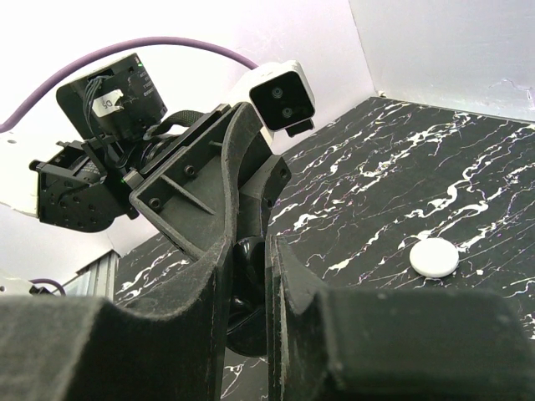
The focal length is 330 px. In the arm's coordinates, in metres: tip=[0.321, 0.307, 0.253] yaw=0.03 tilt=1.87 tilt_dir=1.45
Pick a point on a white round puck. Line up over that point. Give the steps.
White round puck: pixel (433, 256)
Going straight down, the gripper lands at: (250, 240)
Offset right in the image ≈ 0.118 m
Offset up in the image ≈ 0.153 m (measured parallel to the ground, though from here the point appears below the landing spot)
Image right, in the arm's axes = (cos(yaw), sin(yaw)) = (cos(0.03), sin(0.03)) = (1.000, 0.030)
Image up, in the arm's axes = (-sin(yaw), cos(yaw)) = (-0.030, 1.000)
Move = offset right × image right + offset up × image up = 0.118 × (1.000, 0.030) + 0.153 × (-0.030, 1.000) = (0.113, 0.157) m
Goal = tip + move = (0.321, 0.307) + (0.113, 0.157) = (0.434, 0.464) m
Length of the move = √(0.113² + 0.157²) = 0.193 m
Lined up before the move (within 0.02 m)? 0.193 ≥ 0.02, so no
